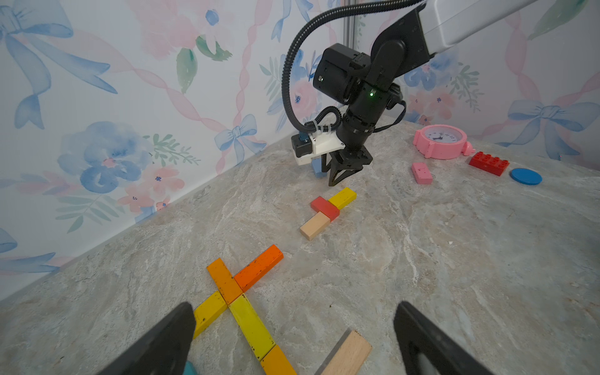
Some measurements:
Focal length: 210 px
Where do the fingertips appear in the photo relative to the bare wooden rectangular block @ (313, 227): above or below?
below
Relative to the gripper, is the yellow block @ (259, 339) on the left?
yep
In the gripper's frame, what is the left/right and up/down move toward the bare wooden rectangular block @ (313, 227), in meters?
0.035 meters to the right, then 0.163 meters down
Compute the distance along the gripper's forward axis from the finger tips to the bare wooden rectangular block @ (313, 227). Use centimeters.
28.0 centimeters
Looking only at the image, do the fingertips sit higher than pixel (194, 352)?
yep
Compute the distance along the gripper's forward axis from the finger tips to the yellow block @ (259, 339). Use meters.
0.110 meters
